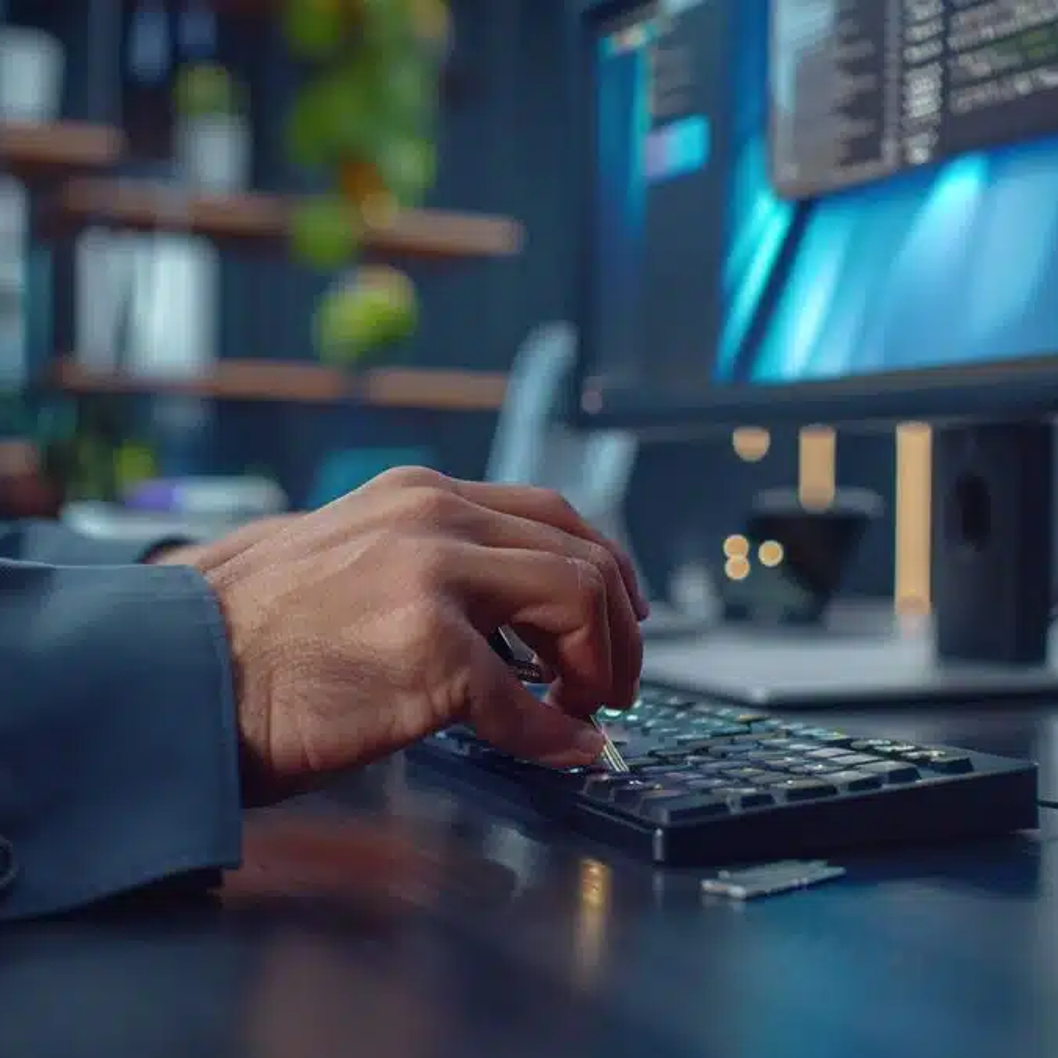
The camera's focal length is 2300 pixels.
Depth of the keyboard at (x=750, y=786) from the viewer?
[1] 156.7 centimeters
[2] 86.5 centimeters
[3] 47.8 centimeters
[2] 86.5 centimeters
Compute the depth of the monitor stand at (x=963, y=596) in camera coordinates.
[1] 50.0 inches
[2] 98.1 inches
[1] 50.0 inches
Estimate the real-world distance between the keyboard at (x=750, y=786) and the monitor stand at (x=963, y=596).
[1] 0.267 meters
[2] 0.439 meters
[2] 0.439 meters
